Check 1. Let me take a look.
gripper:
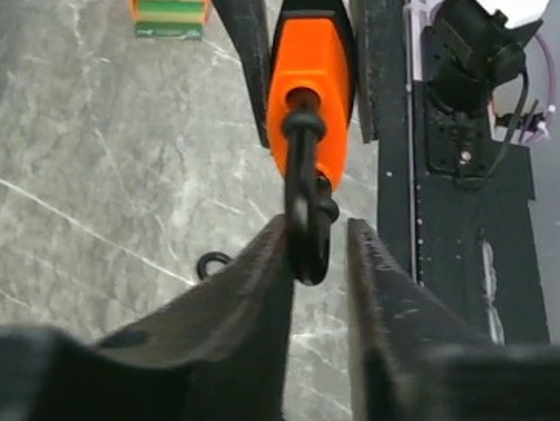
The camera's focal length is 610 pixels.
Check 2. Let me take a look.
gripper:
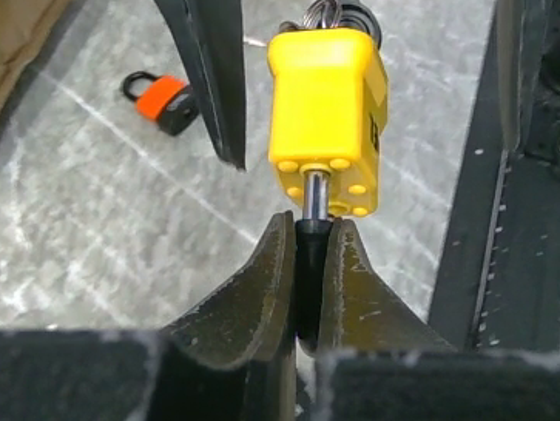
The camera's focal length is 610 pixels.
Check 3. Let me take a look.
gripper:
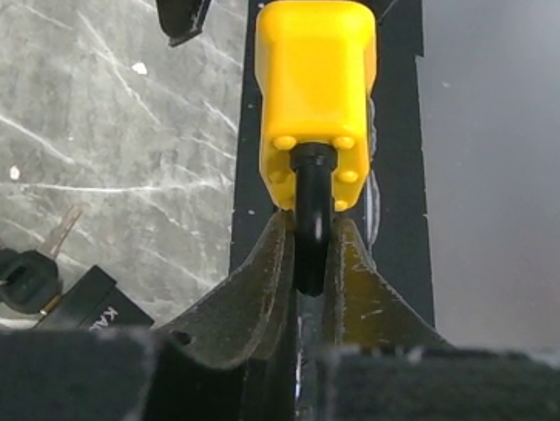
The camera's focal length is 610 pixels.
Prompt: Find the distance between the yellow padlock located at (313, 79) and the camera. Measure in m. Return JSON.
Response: {"result_m": 0.129}

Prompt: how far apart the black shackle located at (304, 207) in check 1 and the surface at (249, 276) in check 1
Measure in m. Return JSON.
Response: {"result_m": 0.033}

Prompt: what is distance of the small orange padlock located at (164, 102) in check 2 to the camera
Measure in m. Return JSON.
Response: {"result_m": 0.507}

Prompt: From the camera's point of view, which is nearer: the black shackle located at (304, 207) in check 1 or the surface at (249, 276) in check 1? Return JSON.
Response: {"result": "surface at (249, 276) in check 1"}

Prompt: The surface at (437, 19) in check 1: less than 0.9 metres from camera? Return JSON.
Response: {"result": true}

